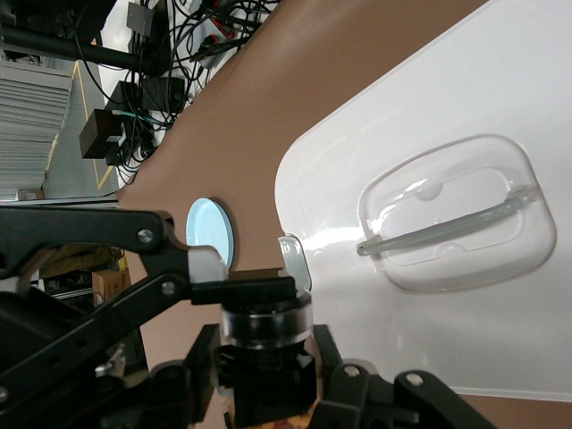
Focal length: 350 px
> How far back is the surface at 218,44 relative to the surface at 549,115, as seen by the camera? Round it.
45 cm
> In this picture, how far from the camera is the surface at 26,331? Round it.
12 cm
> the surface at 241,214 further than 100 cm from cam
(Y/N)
N
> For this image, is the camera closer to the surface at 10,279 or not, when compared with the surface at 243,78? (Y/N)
Y
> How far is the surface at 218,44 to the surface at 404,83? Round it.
50 cm
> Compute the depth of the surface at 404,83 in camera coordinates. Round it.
25 cm
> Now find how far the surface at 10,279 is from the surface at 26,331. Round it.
2 cm
